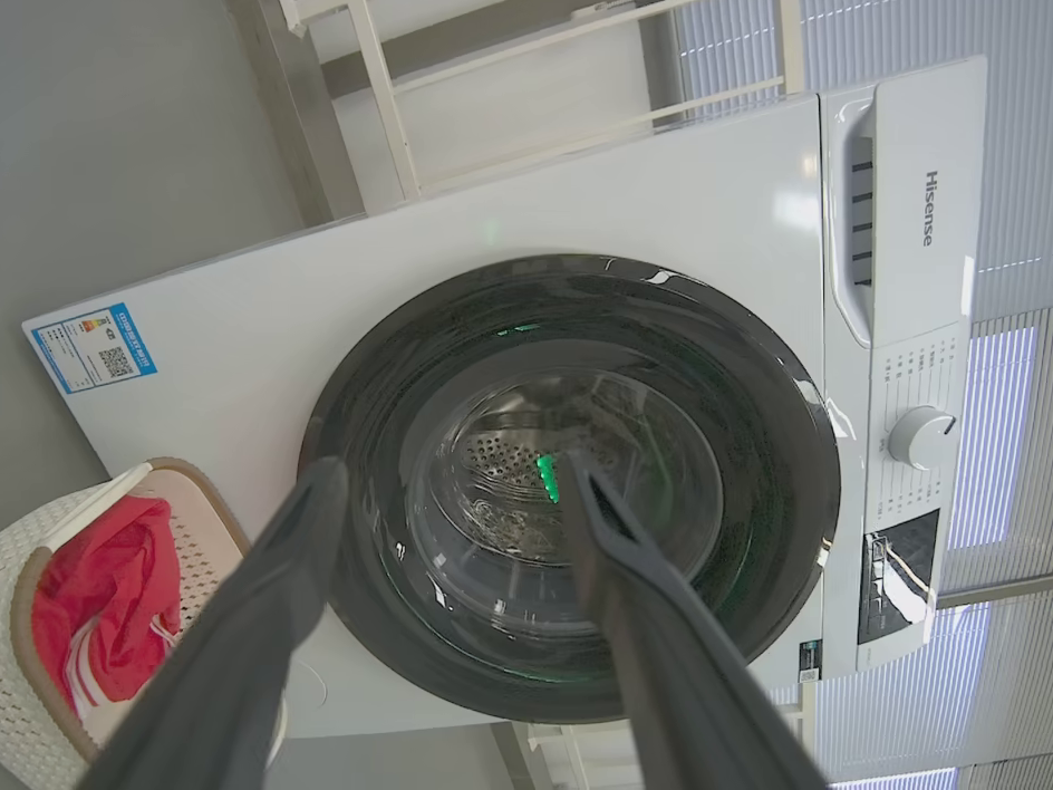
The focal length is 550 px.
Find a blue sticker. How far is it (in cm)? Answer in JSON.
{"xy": [94, 347], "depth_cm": 47.4}
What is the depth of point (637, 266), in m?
0.38
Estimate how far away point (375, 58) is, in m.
0.91
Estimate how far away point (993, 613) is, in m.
1.28
